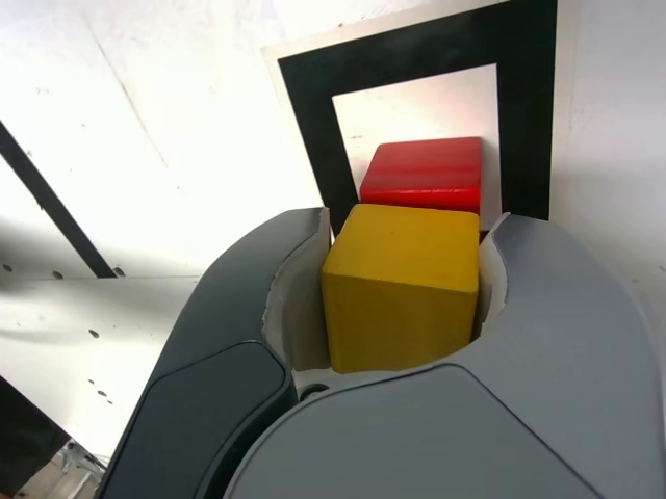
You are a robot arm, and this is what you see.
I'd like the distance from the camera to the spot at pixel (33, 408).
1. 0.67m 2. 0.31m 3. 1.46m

1. 0.67m

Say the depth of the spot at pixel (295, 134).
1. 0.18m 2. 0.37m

1. 0.18m

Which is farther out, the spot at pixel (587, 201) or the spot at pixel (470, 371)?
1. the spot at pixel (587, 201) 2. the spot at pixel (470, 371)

1. the spot at pixel (587, 201)

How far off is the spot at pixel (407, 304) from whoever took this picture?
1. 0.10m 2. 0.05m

1. 0.10m

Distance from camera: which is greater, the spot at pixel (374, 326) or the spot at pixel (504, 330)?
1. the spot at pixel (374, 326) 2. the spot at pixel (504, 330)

1. the spot at pixel (374, 326)

